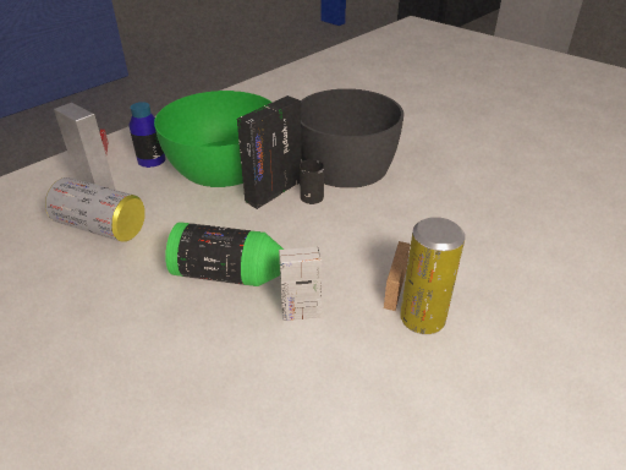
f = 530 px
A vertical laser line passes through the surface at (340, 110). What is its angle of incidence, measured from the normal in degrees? Around 83 degrees
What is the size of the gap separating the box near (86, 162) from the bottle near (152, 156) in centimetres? Around 8.0 cm
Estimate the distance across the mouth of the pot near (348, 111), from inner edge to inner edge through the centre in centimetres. Around 16.4 cm
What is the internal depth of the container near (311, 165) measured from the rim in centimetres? Around 5.2 cm
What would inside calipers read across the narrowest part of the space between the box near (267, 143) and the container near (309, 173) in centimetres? Around 2.2 cm
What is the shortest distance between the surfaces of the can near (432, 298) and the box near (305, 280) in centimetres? Around 9.3 cm
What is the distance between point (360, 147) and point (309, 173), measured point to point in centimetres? Around 8.3 cm
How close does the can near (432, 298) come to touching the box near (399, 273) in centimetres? Around 0.6 cm
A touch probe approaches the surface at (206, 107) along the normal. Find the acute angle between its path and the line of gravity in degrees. Around 83 degrees
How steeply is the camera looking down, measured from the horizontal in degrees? Around 39 degrees
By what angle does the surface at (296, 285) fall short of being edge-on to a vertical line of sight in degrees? Around 0 degrees
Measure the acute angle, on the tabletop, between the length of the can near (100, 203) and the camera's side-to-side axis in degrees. Around 23 degrees
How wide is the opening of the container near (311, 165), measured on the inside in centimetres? Around 3.4 cm
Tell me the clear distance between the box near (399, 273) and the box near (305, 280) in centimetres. Around 7.6 cm
